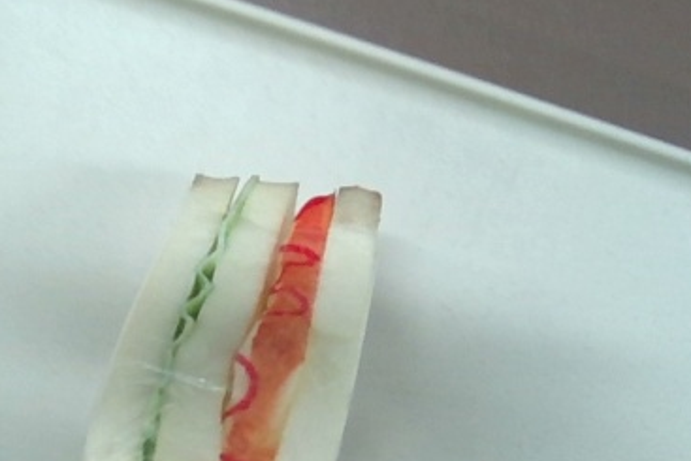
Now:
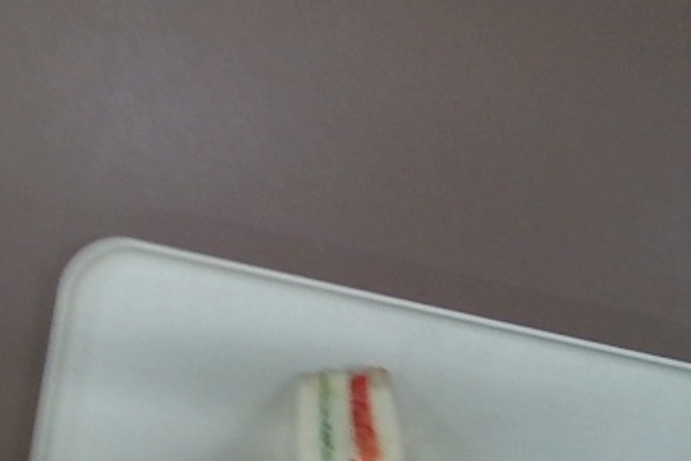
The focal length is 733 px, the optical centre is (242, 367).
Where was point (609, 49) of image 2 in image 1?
out of view
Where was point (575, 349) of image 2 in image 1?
[663, 172]
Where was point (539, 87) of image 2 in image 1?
out of view
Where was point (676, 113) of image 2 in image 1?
out of view
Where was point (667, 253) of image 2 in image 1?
out of view
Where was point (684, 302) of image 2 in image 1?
out of view
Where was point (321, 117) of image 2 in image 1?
out of view
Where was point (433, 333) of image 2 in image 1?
[425, 124]
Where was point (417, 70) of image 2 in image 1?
out of view
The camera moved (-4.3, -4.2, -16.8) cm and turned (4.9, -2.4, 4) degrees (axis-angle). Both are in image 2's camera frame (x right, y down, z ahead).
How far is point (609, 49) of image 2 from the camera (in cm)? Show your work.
In image 1: out of view, so can't triangulate
Depth by eye ≈ 36.7 cm
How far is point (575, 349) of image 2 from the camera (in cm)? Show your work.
In image 1: (663, 172)
Lens distortion: small
Corrected for the turn = (663, 172) rotated by (-4.9, 2.4, -4) degrees = (683, 204)
Disparity in y = 204 − 349 = -145 px
Pixels from centre = 204 − 367 = -163 px
Depth = (focal length × move down − pixels from centre × move ahead) / disparity = (733 × (-4.2) − (-163) × (-16.8)) / (-145) = (-3078.6 − 2738.4) / (-145) = -5817 / (-145) = 40.1 cm
